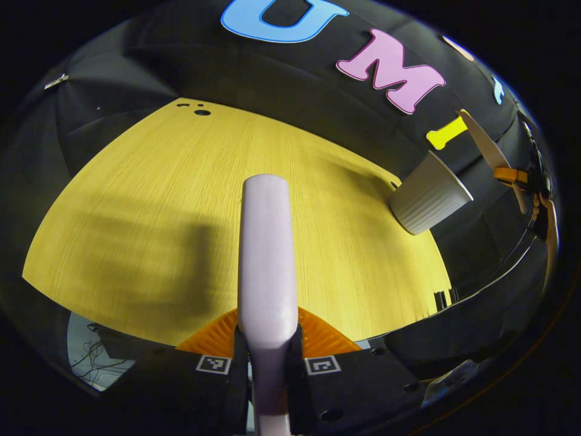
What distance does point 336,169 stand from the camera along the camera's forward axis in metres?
0.516

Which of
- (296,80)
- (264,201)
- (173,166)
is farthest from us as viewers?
(296,80)

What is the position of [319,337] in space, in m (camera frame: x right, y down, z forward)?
(0.019, 0.076, 0.089)

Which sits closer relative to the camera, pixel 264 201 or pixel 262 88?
pixel 264 201

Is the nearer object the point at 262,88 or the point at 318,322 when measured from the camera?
the point at 318,322

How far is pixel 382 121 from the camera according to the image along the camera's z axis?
0.540 meters

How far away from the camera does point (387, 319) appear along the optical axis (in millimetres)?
281

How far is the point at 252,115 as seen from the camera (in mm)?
525

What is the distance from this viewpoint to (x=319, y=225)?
1.117 ft

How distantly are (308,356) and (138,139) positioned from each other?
1.429 ft

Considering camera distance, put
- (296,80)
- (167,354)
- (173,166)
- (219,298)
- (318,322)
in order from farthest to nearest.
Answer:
(296,80) → (173,166) → (219,298) → (318,322) → (167,354)

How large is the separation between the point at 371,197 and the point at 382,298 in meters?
0.322

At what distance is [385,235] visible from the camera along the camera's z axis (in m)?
0.435

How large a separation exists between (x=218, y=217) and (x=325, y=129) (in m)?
0.539

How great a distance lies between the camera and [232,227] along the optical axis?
0.837 feet

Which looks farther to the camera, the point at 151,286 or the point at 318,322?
the point at 151,286

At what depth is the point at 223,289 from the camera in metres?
0.197

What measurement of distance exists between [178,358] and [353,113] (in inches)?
27.63

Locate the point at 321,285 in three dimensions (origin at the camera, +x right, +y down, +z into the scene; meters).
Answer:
(0.046, 0.110, 0.263)

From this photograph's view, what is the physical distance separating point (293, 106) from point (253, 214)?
0.551 meters

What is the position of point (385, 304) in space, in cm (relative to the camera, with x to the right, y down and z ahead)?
(18.6, 18.1, 30.1)

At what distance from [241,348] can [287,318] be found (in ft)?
0.106

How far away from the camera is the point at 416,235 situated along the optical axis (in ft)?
1.767
